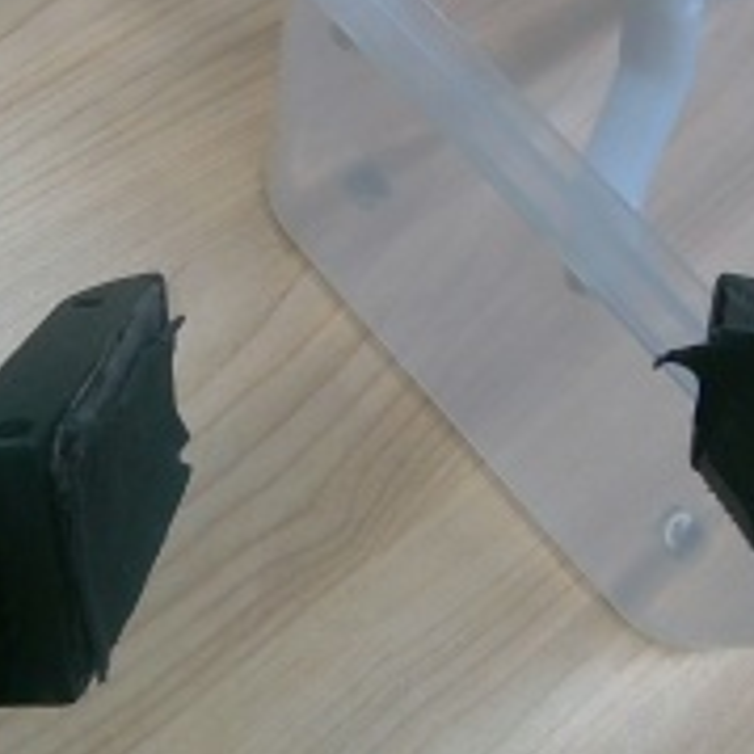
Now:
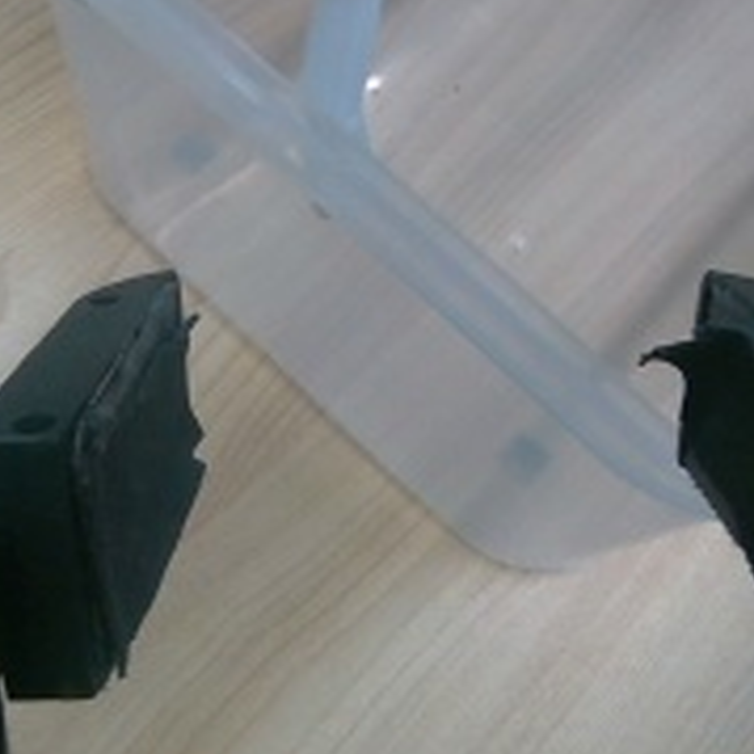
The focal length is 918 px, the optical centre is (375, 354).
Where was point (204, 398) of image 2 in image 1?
[363, 438]
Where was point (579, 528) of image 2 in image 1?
[728, 610]
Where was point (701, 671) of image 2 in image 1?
out of view
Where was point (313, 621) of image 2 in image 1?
[461, 678]
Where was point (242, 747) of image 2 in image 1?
out of view
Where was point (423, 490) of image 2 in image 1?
[577, 555]
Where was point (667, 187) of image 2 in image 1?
out of view
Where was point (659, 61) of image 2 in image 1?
out of view
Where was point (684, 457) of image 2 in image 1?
on the gripper
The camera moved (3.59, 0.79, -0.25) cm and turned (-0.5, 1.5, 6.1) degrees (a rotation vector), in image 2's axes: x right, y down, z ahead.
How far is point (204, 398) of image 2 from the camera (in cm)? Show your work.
In image 1: (363, 438)
Lens distortion: small
Without the rotation = (363, 438) rotated by (0.5, -1.5, -6.1) degrees = (348, 432)
Shift in x = 348 - 204 = 144 px
Pixels from centre = 348 - 375 = -27 px
Depth = (focal length * move right - pixels from centre * move ahead) / shift = (918 * 3.59 - (-27) * (-0.25)) / 144 = (3295.62 - 6.75) / 144 = 3288.87 / 144 = 22.8 cm
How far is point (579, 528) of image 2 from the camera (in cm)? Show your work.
In image 1: (728, 610)
Lens distortion: small
Without the rotation = (728, 610) rotated by (0.5, -1.5, -6.1) degrees = (724, 562)
Shift in x = 724 - 579 = 145 px
Pixels from centre = 724 - 375 = 349 px
Depth = (focal length * move right - pixels from centre * move ahead) / shift = (918 * 3.59 - 349 * (-0.25)) / 145 = (3295.62 - (-87.25)) / 145 = 3382.87 / 145 = 23.3 cm
